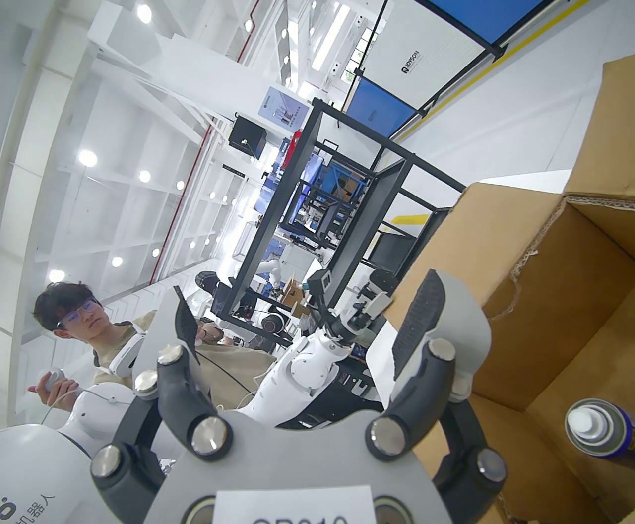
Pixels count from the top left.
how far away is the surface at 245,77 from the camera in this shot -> ~3144 mm
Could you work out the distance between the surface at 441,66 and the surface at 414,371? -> ~3229 mm
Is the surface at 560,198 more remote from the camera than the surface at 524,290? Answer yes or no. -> No
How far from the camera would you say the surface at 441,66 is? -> ~2239 mm
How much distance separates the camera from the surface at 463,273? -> ~287 mm
